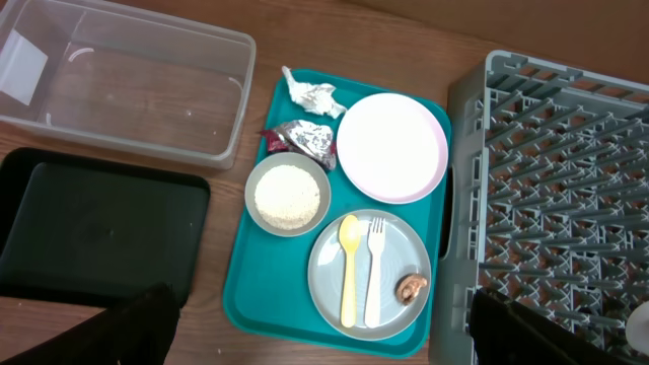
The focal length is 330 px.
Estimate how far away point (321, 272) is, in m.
0.486
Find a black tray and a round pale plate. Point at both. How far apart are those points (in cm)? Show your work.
Black tray: pixel (102, 218), depth: about 46.4 cm
Round pale plate: pixel (404, 258), depth: about 50.9 cm
Offset across the image: about 44.2 cm
Depth offset = 50.9 - 46.4 = 4.5 cm
Straight-line distance = sqrt(offset across the image^2 + depth offset^2) = sqrt(44.2^2 + 4.5^2) = 44.4 cm
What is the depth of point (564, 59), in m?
0.634
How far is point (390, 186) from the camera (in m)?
0.529
